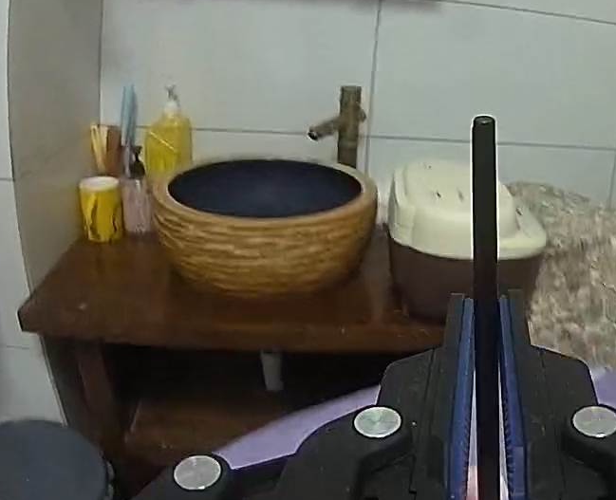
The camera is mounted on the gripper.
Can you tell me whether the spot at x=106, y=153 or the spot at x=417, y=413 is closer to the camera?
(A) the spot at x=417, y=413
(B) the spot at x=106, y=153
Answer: A
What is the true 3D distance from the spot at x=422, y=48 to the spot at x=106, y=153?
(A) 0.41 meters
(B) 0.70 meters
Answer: B
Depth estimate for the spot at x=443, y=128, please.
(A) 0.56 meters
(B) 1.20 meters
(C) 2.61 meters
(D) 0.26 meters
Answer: B
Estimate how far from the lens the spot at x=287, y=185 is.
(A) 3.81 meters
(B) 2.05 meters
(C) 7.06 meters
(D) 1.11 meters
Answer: D
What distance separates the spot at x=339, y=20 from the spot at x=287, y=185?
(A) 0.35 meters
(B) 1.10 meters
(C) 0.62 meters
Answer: A
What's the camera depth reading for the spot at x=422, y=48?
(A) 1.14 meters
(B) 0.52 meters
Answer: A
